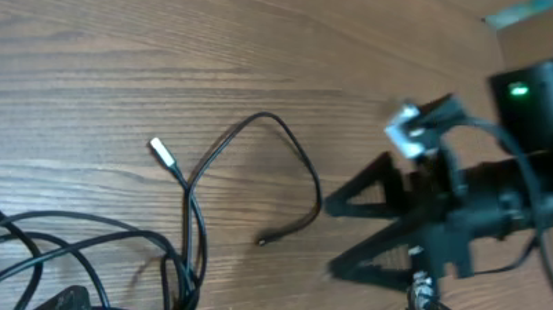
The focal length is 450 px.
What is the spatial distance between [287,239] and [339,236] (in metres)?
0.08

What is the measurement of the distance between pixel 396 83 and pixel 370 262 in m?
0.44

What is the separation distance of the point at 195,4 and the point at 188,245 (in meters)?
0.26

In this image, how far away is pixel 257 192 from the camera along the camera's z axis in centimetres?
47.3

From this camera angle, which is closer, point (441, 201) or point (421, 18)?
point (441, 201)

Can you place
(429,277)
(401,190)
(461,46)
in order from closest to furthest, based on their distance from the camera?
(429,277)
(401,190)
(461,46)

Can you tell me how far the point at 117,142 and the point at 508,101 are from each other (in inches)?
12.47

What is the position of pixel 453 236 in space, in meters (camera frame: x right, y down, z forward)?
(0.122, 0.057, 0.317)

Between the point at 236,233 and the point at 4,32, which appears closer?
the point at 4,32

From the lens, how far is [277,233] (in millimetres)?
478

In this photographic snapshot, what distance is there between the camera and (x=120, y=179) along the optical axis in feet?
1.24

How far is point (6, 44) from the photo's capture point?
341 millimetres

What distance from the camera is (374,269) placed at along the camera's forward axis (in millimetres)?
334

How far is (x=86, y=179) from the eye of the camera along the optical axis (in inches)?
14.07

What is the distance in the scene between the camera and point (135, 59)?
1.361 feet

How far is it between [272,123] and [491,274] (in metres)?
0.50

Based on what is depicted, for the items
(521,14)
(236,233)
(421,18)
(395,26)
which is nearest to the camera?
(236,233)

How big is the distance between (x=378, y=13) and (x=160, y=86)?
44.3cm

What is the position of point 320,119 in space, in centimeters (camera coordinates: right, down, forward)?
(5.5, -4.5, 56.9)

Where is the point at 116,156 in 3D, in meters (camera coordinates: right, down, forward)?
(-0.138, 0.001, 0.380)

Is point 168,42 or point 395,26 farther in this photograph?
point 395,26

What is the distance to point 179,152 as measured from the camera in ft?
1.39

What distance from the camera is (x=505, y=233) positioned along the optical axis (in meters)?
0.35
